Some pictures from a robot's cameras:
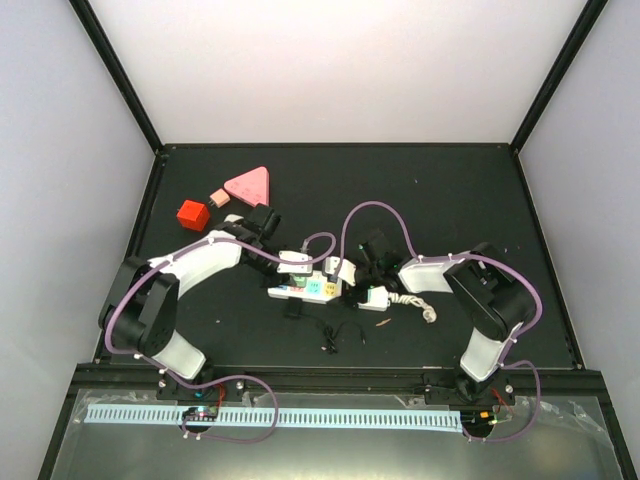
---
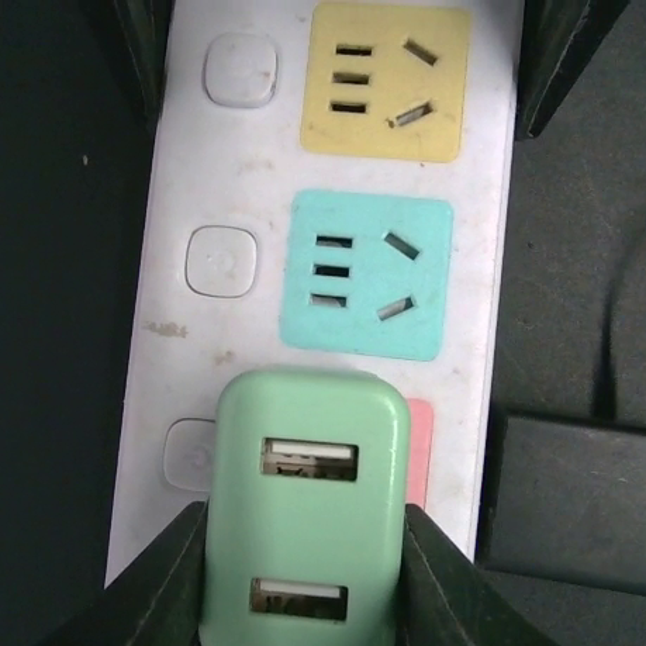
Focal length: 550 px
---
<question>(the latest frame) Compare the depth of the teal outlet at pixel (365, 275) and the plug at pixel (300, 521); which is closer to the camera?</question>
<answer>The plug</answer>
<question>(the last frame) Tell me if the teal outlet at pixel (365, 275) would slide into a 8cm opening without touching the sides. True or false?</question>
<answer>True</answer>
